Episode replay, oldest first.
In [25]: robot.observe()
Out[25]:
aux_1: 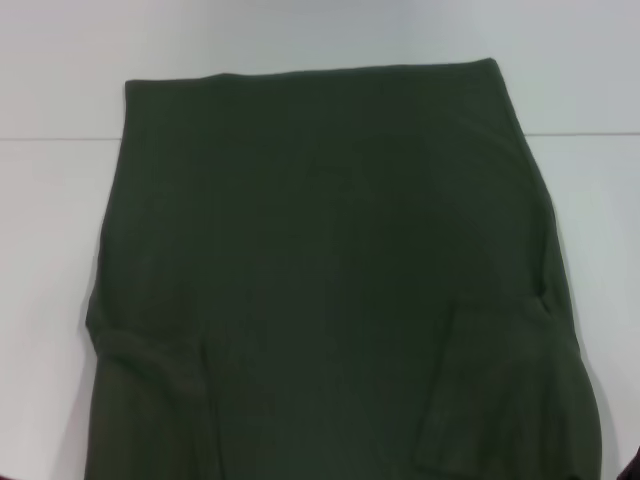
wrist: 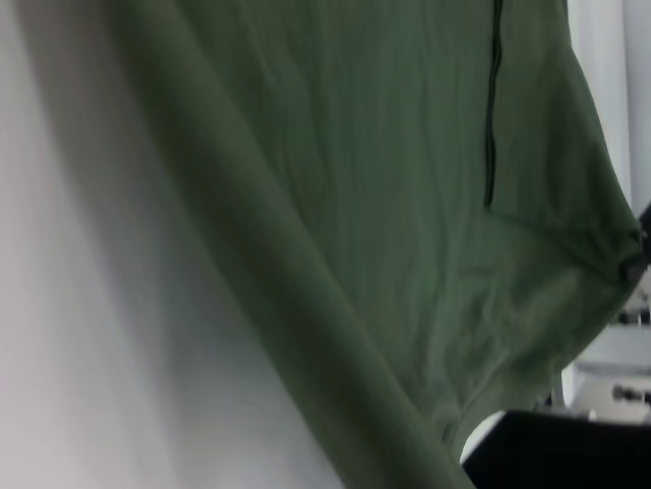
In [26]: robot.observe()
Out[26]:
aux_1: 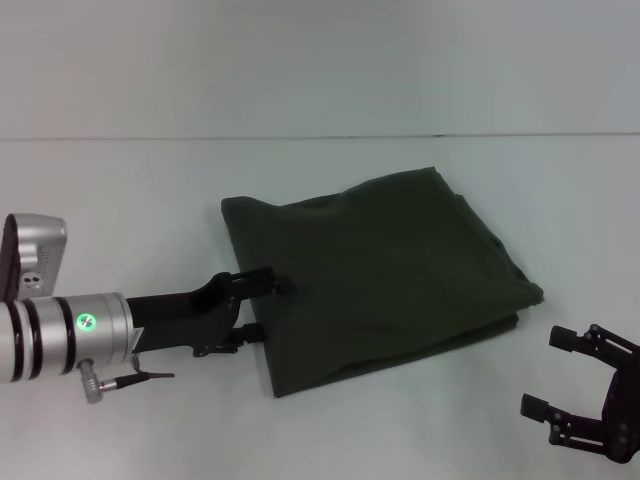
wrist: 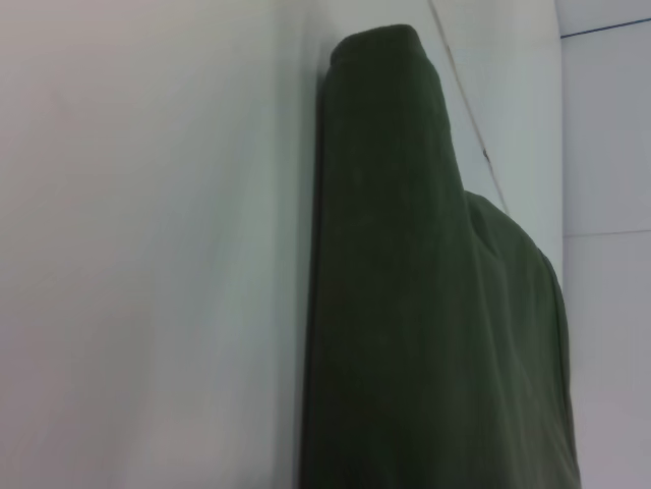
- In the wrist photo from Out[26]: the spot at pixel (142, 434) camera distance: 0.121 m
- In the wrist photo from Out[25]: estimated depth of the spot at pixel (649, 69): 0.760 m
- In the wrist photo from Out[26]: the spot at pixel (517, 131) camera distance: 0.580 m
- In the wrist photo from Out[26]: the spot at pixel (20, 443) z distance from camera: 0.098 m
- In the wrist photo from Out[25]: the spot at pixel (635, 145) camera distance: 0.786 m
